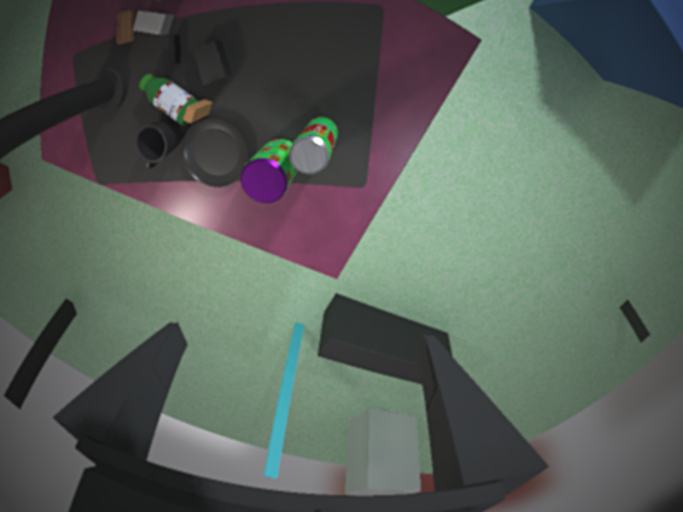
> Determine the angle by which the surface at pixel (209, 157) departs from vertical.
90 degrees
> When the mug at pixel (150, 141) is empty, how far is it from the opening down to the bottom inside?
6 centimeters
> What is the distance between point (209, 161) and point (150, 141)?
13 centimeters
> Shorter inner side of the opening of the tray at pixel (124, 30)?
3 centimeters
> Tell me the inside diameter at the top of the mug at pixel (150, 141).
6 centimeters
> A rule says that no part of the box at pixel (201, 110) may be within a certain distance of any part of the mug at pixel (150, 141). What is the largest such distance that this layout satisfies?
5 centimeters
